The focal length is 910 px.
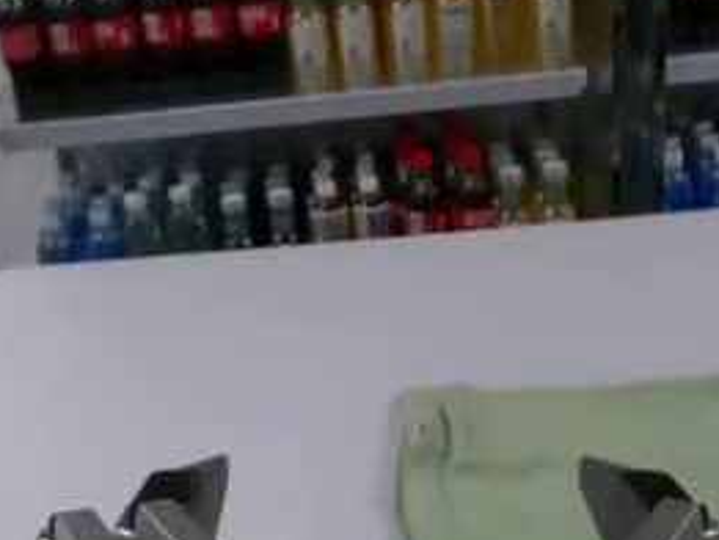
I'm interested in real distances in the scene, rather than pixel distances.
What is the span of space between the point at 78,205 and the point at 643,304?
122.0 centimetres

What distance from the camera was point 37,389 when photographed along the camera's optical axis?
0.45 meters

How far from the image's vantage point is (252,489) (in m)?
0.36

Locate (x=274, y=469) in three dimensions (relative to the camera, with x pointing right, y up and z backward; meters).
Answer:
(-0.035, -0.081, -0.371)

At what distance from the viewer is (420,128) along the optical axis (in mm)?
1572

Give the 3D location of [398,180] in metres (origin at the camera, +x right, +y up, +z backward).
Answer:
(0.062, 0.144, -1.463)

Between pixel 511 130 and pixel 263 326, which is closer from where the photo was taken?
pixel 263 326

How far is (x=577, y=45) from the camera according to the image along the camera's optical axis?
4.455 ft

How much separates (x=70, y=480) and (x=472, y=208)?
3.628ft

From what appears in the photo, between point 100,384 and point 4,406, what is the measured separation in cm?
4.6

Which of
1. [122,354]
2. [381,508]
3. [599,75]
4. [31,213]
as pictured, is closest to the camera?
[381,508]

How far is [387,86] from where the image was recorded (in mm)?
1367

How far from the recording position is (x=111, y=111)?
1.35 m

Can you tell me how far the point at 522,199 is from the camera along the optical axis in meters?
1.43

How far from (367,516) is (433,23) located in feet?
3.63

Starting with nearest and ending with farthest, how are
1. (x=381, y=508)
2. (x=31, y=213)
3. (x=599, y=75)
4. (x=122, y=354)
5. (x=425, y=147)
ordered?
(x=381, y=508) → (x=122, y=354) → (x=599, y=75) → (x=425, y=147) → (x=31, y=213)

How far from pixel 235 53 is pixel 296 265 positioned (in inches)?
34.05

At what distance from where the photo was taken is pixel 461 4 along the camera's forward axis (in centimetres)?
132.7

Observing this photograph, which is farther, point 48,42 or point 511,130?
point 511,130

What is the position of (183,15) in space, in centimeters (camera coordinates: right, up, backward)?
(-25.9, 37.3, -132.5)

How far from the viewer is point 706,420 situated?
37.7 cm

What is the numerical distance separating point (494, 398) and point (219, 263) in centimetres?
23.7

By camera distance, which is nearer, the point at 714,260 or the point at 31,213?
the point at 714,260
